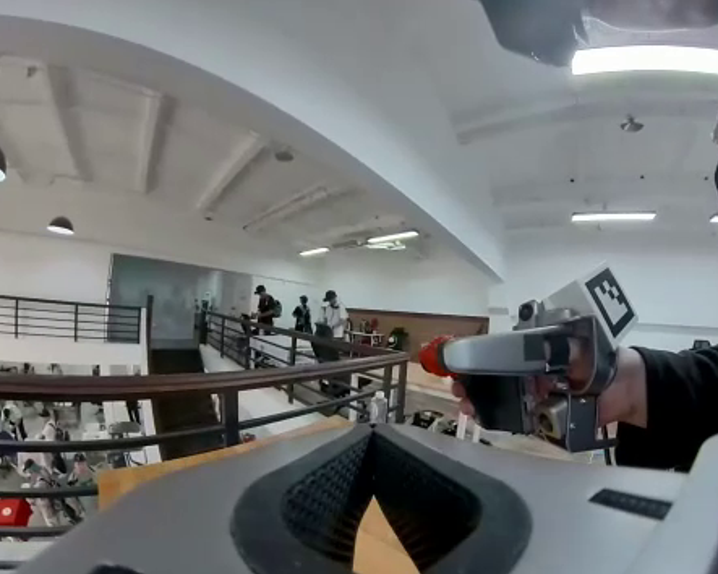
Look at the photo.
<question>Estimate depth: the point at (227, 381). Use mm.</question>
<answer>That's 714 millimeters.</answer>
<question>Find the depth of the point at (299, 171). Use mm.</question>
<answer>Looks like 3479 millimeters.</answer>
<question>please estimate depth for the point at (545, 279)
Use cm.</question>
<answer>Close to 338.8 centimeters.</answer>
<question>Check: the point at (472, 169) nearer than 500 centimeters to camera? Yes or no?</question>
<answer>yes</answer>
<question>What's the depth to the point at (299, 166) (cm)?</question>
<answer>Somewhere near 336.8 centimeters.</answer>
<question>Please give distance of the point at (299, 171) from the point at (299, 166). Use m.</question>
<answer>They're about 0.115 meters apart.</answer>
